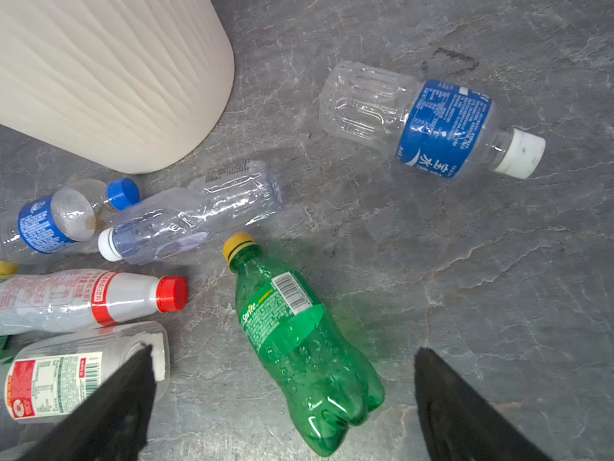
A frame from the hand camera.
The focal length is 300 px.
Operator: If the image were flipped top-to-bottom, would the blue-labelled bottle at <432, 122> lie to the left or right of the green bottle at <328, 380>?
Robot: right
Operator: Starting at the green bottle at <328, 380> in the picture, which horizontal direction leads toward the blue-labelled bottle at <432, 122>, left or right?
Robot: right
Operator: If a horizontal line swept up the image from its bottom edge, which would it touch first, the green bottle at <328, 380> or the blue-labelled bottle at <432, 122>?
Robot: the green bottle
